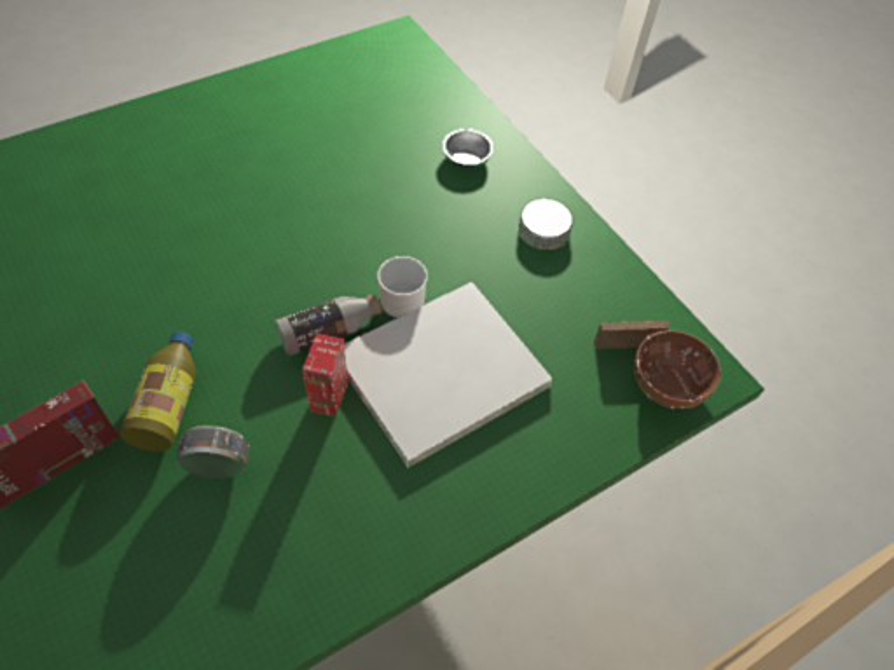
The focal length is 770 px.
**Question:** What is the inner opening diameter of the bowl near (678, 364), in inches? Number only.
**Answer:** 4.4

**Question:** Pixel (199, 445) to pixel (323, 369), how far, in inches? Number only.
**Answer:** 6.8

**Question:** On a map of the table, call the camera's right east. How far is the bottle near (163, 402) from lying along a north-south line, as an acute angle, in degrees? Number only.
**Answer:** 1

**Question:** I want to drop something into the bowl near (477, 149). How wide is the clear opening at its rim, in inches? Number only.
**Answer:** 3.2

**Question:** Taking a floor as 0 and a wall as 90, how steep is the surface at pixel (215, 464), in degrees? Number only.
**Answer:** 90

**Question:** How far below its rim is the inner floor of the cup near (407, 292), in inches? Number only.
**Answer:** 2.2

